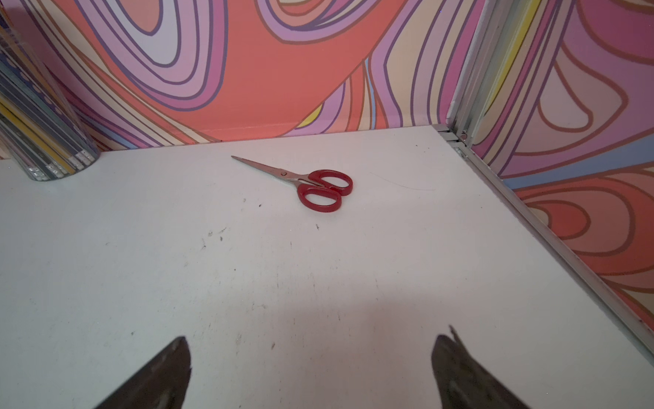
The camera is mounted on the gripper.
The depth of pixel (104,60) is 33 cm.
In this image, the depth of pixel (321,32) is roughly 35 cm.
The distance between the lens and pixel (506,52) is 35 cm.
From pixel (104,60) to pixel (420,107) it is 48 cm.
Along the camera's viewing axis, pixel (68,241) is 24 cm out.
From the camera's viewpoint, the farther of pixel (488,337) and pixel (420,107) is pixel (420,107).
